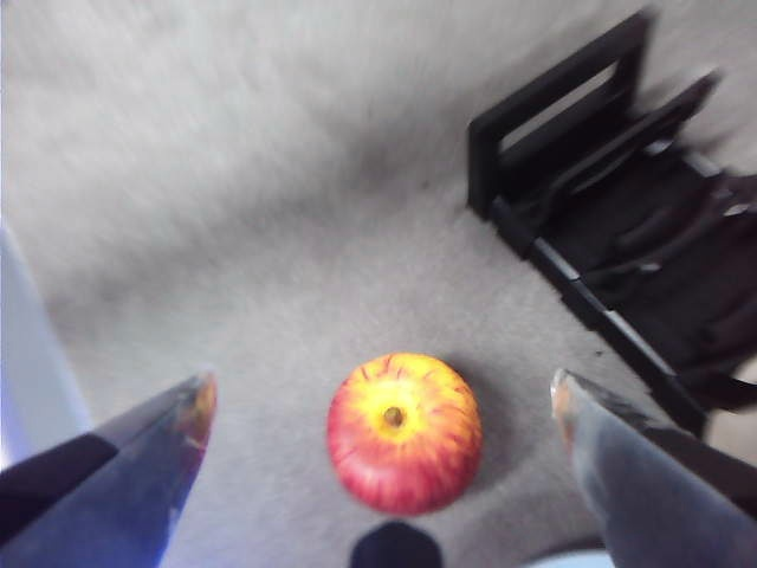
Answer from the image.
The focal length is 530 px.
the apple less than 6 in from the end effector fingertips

Yep.

